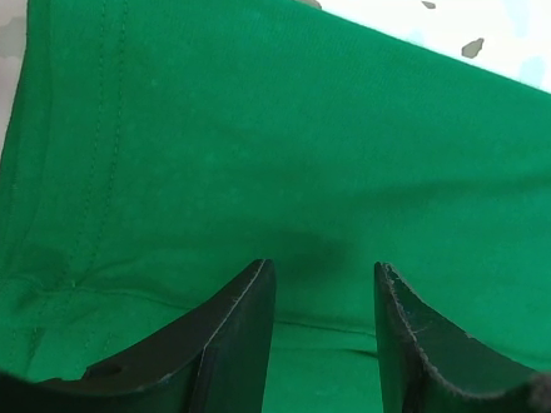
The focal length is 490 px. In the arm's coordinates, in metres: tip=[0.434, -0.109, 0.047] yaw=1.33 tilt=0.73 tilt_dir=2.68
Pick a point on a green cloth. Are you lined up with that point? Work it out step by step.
Green cloth: at (207, 124)
Where the gripper would land, going straight down: (309, 245)
Gap right in the picture ~ -0.035 m
Gap up in the picture ~ 0.044 m
Picture right, in the arm's axes = (cos(yaw), sin(yaw)) = (cos(1.33), sin(1.33)) = (0.238, 0.971)
Picture up, in the arm's axes = (-sin(yaw), cos(yaw)) = (-0.971, 0.238)
Move = gap right * picture right + gap up * picture up = -0.035 * (0.238, 0.971) + 0.044 * (-0.971, 0.238) = (-0.051, -0.024) m
New position = tip + move = (0.434, -0.109) + (-0.051, -0.024) = (0.383, -0.133) m
Distance to move = sqrt((-0.051)**2 + (-0.024)**2) = 0.056 m
Lined up (within 0.02 m)? 0.056 >= 0.02, so no
